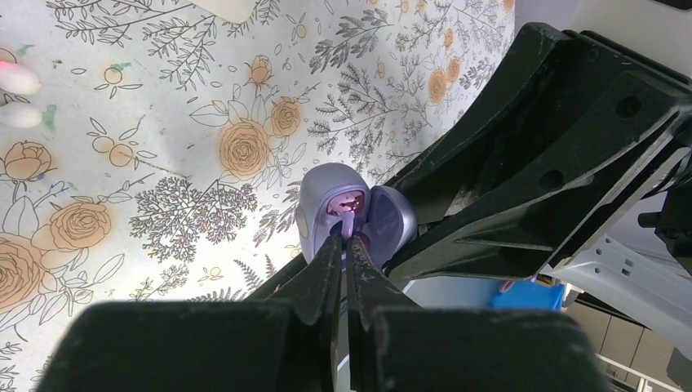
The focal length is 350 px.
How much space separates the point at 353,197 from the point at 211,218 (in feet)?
0.440

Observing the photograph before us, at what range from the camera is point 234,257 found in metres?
0.263

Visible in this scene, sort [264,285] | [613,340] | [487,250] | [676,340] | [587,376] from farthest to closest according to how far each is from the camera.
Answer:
[613,340] → [676,340] → [264,285] → [487,250] → [587,376]

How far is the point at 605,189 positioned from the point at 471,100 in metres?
0.377

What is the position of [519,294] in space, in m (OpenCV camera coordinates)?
(0.363, 0.200, 0.736)

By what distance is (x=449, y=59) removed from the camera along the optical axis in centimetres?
41.9

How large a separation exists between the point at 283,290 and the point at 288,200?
0.668ft

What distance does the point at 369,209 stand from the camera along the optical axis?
15.9cm

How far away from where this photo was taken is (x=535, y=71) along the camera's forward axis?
147mm

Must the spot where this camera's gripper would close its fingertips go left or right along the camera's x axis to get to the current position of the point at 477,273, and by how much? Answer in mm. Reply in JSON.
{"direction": "right", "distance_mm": 66}

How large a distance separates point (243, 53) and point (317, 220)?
0.145 metres

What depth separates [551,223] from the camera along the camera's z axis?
15.9 cm

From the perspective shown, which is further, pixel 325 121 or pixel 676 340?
pixel 676 340

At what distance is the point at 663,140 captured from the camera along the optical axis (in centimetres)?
12.2

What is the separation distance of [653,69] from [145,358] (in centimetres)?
17.8

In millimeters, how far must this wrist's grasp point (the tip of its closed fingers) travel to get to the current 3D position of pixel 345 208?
15

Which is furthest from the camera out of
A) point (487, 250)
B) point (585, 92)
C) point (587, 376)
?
point (487, 250)

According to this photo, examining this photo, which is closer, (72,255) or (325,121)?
(72,255)

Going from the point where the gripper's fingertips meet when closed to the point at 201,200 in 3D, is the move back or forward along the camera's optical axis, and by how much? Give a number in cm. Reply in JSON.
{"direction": "forward", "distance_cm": 8.4}

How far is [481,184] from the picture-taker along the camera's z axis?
0.187 meters

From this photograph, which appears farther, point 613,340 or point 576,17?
point 613,340

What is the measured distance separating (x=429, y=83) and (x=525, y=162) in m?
0.257

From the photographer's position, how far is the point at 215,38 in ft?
0.709

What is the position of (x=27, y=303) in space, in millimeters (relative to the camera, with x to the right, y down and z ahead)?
(-164, 53, 178)

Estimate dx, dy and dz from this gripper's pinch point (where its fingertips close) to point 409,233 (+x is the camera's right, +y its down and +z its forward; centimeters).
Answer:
(2.9, -0.4, 0.1)

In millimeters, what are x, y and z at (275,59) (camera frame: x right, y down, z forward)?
(-52, -101, 250)

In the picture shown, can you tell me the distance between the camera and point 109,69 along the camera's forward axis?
0.594ft
